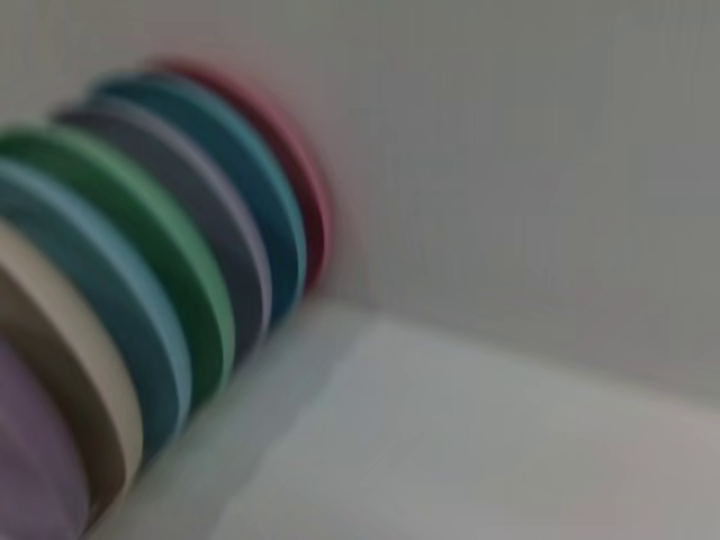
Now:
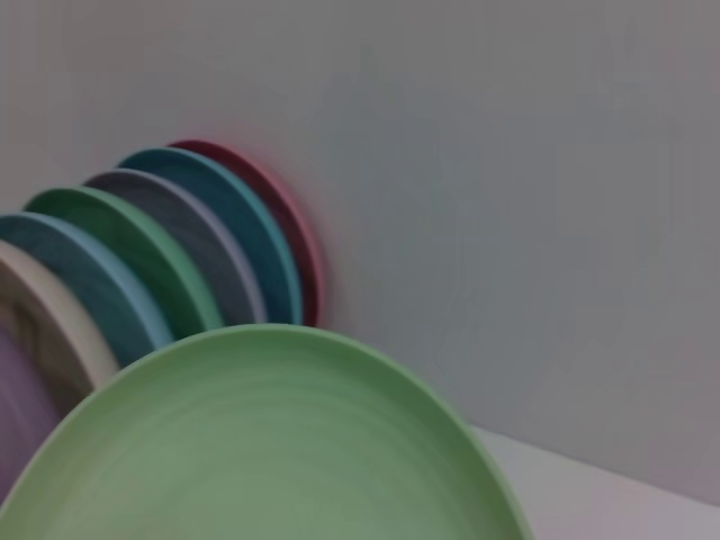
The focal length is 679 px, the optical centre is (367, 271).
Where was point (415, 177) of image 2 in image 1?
[425, 76]
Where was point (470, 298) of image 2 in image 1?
[494, 213]
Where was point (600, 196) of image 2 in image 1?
[648, 87]
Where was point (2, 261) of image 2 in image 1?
out of view
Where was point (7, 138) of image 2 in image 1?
out of view
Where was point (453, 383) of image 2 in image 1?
[478, 304]
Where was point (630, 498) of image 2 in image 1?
[677, 419]
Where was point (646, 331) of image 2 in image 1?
[699, 241]
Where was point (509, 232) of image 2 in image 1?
[537, 136]
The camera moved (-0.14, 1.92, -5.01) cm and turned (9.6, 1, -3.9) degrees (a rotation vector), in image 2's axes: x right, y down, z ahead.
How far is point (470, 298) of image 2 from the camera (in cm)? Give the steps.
In image 1: (494, 213)
Lens distortion: small
Without the rotation = (494, 213) rotated by (-9.6, -1, 3.9) degrees = (482, 335)
Disparity in y = 335 - 298 = 37 px
Pixels from centre = 335 - 271 = 64 px
Depth = (focal length * move down - pixels from centre * move ahead) / disparity = (679 * 1.92 - 64 * (-5.01)) / 37 = (1303.68 - (-320.64)) / 37 = 1624.32 / 37 = 43.9 cm
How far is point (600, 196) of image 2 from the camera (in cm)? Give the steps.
In image 1: (648, 87)
Lens distortion: small
Without the rotation = (648, 87) rotated by (-9.6, -1, 3.9) degrees = (634, 224)
Disparity in x = 634 - 600 = 34 px
Pixels from centre = 634 - 367 = 267 px
Depth = (focal length * move right - pixels from centre * move ahead) / disparity = (679 * (-0.14) - 267 * (-5.01)) / 34 = (-95.06 - (-1337.67)) / 34 = 1242.61 / 34 = 36.5 cm
